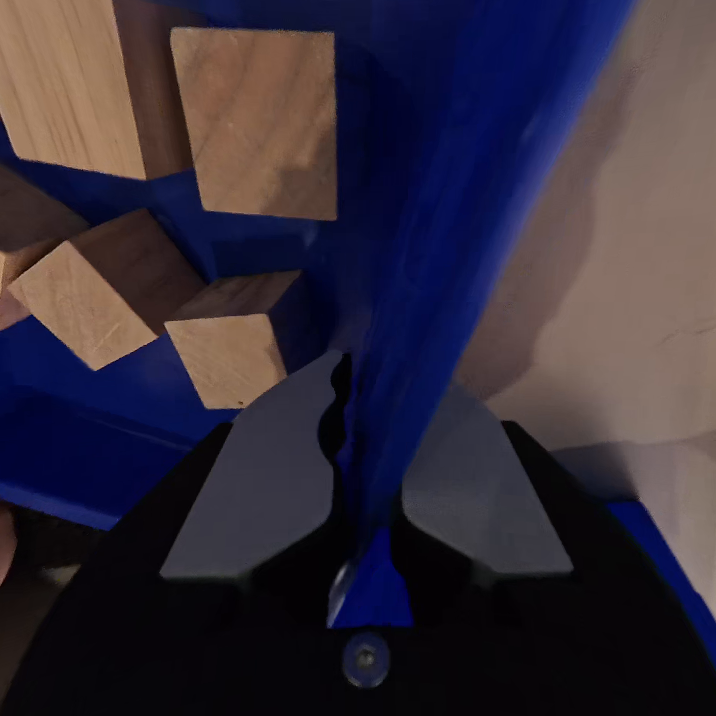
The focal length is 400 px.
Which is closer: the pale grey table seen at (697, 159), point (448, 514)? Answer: point (448, 514)
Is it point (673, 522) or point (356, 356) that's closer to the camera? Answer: point (356, 356)
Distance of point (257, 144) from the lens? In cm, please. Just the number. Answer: 10.4
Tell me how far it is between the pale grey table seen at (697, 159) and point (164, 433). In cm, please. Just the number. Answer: 25.7
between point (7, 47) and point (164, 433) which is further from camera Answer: point (164, 433)
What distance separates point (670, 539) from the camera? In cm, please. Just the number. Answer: 21.1
